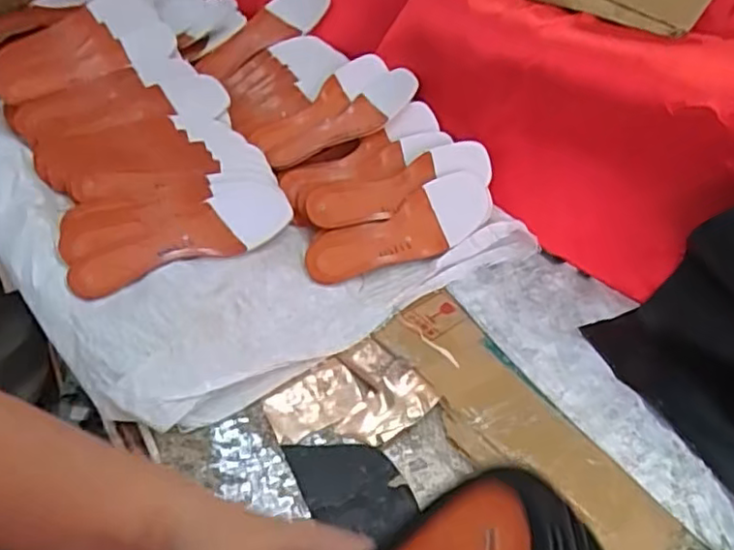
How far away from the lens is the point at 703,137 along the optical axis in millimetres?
626

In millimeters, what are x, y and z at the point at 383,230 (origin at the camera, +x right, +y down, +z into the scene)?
(20, -52, 738)

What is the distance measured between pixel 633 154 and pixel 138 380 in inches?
21.98

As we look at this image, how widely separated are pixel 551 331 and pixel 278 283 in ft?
0.967

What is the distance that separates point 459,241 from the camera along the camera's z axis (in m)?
0.740

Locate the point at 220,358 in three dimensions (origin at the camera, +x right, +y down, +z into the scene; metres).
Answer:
(-0.133, 0.076, 0.596)

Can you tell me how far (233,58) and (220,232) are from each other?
397 millimetres

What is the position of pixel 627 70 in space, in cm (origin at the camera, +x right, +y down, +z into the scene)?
(27.8, -21.8, 65.2)

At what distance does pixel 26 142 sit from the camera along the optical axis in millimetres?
840

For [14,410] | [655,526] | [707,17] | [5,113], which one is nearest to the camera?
[14,410]

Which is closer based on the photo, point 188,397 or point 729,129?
point 188,397

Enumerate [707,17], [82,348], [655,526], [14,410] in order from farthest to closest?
[707,17] → [82,348] → [655,526] → [14,410]

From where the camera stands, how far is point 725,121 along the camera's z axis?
60.5cm

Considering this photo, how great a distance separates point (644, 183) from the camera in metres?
0.703

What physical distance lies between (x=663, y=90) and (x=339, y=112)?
0.413 metres

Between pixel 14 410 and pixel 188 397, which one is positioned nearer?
pixel 14 410

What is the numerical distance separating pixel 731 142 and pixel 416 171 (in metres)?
0.342

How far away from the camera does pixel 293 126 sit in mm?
861

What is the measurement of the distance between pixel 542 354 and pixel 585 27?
37.0 centimetres

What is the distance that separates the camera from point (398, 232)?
2.414 ft

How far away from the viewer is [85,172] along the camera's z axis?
2.578ft

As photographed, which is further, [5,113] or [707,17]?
[5,113]

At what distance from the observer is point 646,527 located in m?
0.523
